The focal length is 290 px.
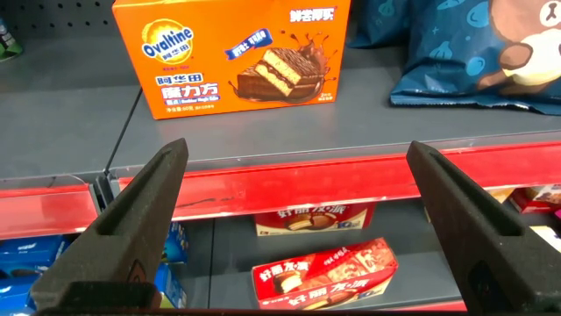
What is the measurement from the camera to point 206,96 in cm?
30.1

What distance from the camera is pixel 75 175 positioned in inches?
9.93

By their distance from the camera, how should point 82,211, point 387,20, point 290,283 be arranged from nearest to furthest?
point 82,211, point 387,20, point 290,283

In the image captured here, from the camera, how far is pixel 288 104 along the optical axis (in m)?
0.33

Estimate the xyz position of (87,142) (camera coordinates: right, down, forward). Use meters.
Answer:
(-0.192, -0.015, 0.280)

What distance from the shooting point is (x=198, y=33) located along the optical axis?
25.6 centimetres

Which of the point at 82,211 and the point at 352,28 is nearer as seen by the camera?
the point at 82,211

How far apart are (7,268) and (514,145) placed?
83.4cm

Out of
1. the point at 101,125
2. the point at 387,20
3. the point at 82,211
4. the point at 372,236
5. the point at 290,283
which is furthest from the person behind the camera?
the point at 372,236

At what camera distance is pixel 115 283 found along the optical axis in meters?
0.06

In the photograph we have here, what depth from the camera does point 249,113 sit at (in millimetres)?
318

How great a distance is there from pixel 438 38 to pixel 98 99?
0.38m

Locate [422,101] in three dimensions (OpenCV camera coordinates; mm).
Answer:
(151, -60, 307)

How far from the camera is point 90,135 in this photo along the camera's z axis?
11.31 inches

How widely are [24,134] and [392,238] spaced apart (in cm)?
72.2

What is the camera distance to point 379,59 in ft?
1.30

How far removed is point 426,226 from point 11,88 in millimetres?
840

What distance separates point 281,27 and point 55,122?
25.7cm

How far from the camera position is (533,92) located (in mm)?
285

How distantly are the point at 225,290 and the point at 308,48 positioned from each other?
0.56 m

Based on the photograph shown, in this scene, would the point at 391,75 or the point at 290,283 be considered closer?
the point at 391,75

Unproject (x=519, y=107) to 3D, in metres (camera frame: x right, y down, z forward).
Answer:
(0.259, -0.054, 0.309)

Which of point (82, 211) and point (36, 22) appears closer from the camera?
point (82, 211)
